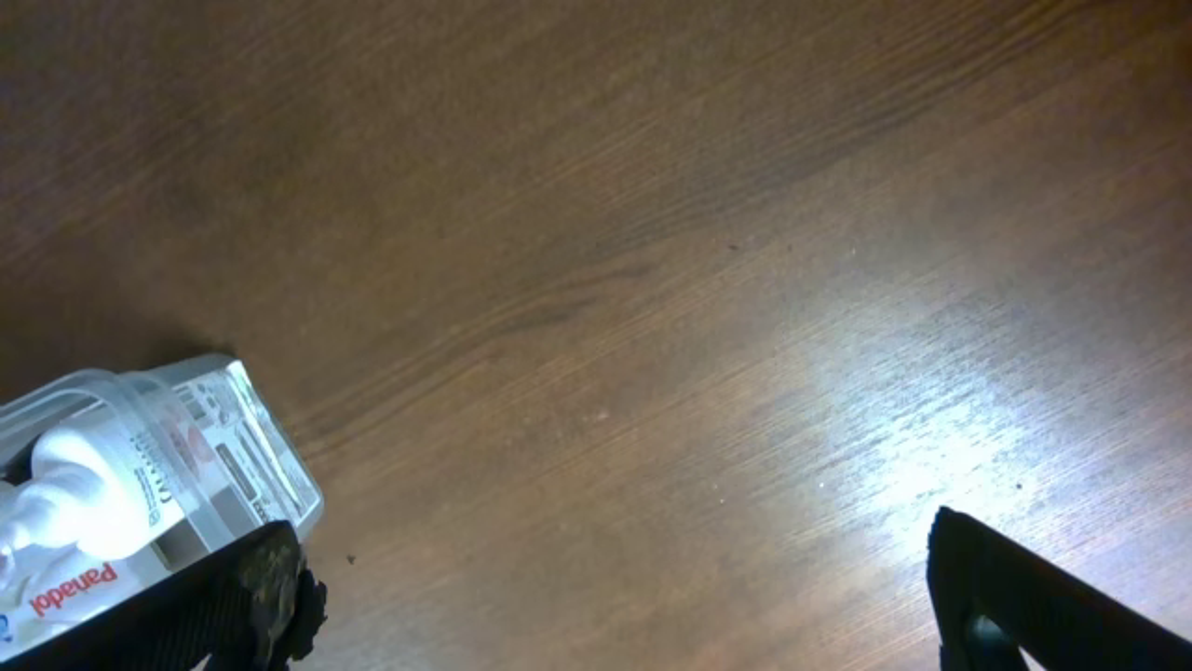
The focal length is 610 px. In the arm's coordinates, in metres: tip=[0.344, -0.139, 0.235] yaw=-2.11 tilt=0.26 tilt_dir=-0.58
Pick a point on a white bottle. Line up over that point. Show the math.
White bottle: pixel (97, 502)
Where the gripper would land: (587, 324)
Gap right in the image ≈ -0.198 m
Gap up in the image ≈ -0.060 m
Image right, in the arm's axes = (cos(yaw), sin(yaw)) = (cos(-2.11), sin(-2.11)) = (-0.513, -0.858)
Image up, in the arm's axes = (-sin(yaw), cos(yaw)) = (0.858, -0.513)
Move = gap right · image right + gap up · image up = -0.198 · (-0.513, -0.858) + (-0.060) · (0.858, -0.513) = (0.050, 0.201) m
Goal = tip + move = (0.344, -0.139) + (0.050, 0.201) = (0.394, 0.062) m
Length of the move = √(0.050² + 0.201²) = 0.207 m
Lined up to begin with (within 0.02 m)? 0.207 ≥ 0.02, so no
